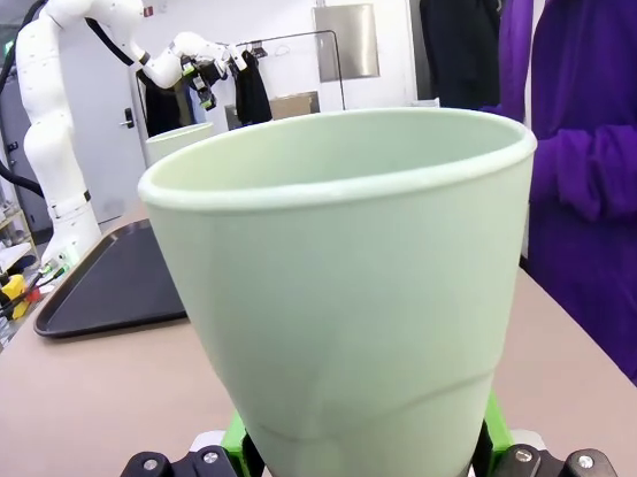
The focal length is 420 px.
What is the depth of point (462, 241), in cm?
5.9
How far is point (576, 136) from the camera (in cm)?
41.1
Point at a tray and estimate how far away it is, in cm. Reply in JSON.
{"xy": [120, 289], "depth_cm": 44.4}
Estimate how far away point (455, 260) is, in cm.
6.0
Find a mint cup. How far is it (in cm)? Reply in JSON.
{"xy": [342, 246], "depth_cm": 5.5}
